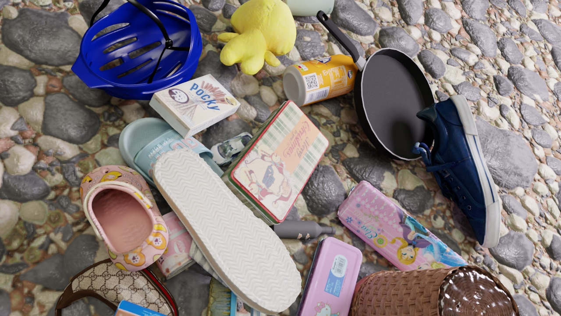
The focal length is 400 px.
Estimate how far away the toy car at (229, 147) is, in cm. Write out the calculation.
Edges: (212, 153), (252, 136)
Actual span across the line of sight ≈ 7.6 cm
Span in the image = sqrt((252 - 212)^2 + (153 - 136)^2) = 43 px
Distance = focal length * actual span / span in the image = 400 * 7.6 / 43 = 70.7 cm
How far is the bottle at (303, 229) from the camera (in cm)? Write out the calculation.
Edges: (271, 228), (335, 230)
Actual span across the line of sight ≈ 10.6 cm
Span in the image = sqrt((335 - 271)^2 + (230 - 228)^2) = 64 px
Distance = focal length * actual span / span in the image = 400 * 10.6 / 64 = 66.2 cm
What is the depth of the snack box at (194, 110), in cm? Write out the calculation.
Edges: (149, 101), (240, 104)
Actual span across the line of sight ≈ 15.1 cm
Span in the image = sqrt((240 - 149)^2 + (104 - 101)^2) = 91 px
Distance = focal length * actual span / span in the image = 400 * 15.1 / 91 = 66.4 cm
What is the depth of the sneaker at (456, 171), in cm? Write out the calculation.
Edges: (436, 102), (483, 247)
Actual span across the line of sight ≈ 29.1 cm
Span in the image = sqrt((483 - 436)^2 + (247 - 102)^2) = 152 px
Distance = focal length * actual span / span in the image = 400 * 29.1 / 152 = 76.6 cm
